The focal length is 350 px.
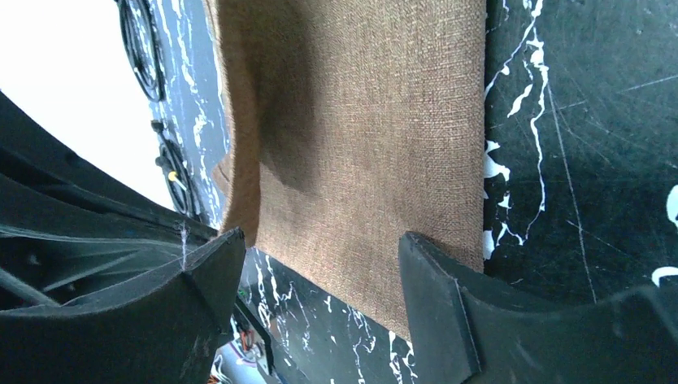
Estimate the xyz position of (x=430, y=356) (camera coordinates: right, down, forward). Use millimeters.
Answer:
(27, 48, 102)

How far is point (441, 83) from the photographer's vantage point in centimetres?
12.6

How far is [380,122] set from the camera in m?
0.158

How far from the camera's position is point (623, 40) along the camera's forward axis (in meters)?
0.093

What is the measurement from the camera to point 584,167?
108 mm

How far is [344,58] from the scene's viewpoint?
0.550 feet

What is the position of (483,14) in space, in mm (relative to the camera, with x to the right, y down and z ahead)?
(46, -57, 113)

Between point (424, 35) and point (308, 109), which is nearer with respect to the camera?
point (424, 35)

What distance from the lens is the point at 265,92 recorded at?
21.2 centimetres

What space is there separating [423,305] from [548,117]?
0.071m

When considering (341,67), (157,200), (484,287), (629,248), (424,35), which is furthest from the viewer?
(157,200)

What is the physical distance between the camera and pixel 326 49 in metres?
0.175

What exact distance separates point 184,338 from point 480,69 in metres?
0.119

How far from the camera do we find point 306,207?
23.3 centimetres

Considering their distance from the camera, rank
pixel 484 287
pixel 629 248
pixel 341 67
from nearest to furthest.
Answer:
pixel 484 287 < pixel 629 248 < pixel 341 67

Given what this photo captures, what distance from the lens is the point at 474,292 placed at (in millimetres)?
80

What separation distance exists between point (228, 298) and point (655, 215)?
0.446 feet

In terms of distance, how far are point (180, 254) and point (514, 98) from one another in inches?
6.54

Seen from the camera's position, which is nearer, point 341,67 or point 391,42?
point 391,42

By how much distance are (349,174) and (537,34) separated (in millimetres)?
107

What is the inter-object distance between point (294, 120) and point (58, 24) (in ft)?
1.667

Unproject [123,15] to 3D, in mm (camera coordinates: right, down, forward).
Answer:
(-312, -256, 507)

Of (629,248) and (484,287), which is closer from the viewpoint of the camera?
(484,287)
